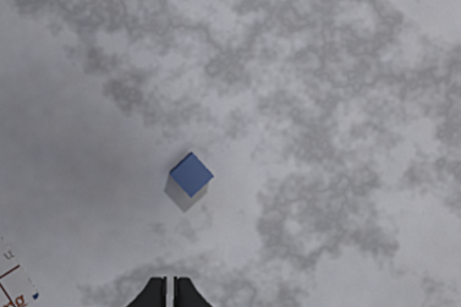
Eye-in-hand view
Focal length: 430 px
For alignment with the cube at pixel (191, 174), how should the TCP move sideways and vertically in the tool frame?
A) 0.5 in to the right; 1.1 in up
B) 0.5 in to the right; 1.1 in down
A) 0.5 in to the right; 1.1 in up
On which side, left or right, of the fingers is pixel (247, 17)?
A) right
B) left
A) right
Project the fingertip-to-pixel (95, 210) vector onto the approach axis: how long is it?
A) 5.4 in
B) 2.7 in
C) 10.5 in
A) 5.4 in
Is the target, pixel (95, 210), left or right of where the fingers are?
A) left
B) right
A) left
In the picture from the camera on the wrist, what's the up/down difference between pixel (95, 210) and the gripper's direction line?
0.1 in up
